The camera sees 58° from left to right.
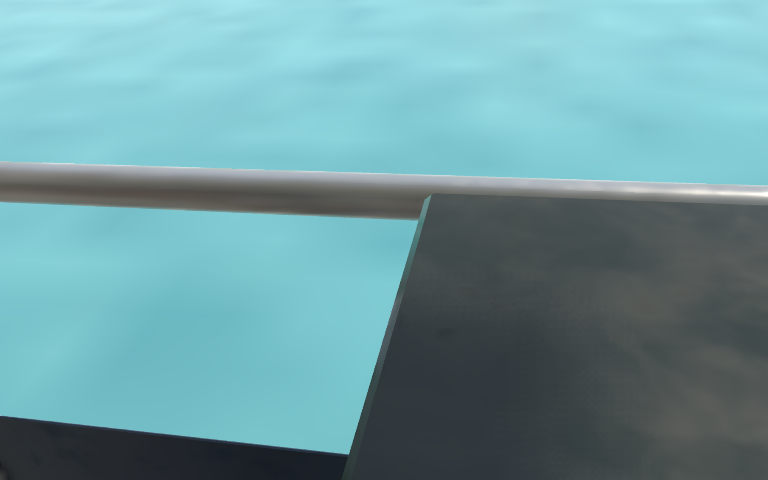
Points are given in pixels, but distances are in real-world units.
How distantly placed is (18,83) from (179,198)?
7074 millimetres

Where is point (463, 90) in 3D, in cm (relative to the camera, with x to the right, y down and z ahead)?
(65.7, -123.5, 574.5)

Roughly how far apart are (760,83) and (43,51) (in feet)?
23.169

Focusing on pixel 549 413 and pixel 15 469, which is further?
pixel 15 469

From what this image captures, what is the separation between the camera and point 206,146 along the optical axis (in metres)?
5.041

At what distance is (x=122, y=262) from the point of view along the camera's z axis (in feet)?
12.253

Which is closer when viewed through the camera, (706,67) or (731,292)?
(731,292)

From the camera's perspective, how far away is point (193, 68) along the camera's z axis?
672.3 centimetres

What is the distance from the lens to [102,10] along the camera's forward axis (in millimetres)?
9227

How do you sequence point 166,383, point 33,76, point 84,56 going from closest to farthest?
point 166,383
point 33,76
point 84,56

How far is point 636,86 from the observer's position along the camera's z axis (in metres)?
5.589

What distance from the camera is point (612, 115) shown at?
5099 millimetres

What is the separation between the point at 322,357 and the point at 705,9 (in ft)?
21.579

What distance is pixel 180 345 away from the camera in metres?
3.101

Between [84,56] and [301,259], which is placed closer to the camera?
[301,259]

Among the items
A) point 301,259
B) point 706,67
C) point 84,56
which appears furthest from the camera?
point 84,56

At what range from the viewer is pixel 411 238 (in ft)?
12.382

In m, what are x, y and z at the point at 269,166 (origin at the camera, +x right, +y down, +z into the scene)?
(-0.771, -0.495, 4.681)

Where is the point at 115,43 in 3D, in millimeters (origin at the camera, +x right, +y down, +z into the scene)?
(-2977, -2179, 7710)

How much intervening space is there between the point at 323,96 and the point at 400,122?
924 millimetres

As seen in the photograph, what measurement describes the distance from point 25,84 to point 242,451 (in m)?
6.910

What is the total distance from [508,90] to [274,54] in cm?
256.0

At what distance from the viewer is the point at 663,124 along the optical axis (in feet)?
16.085
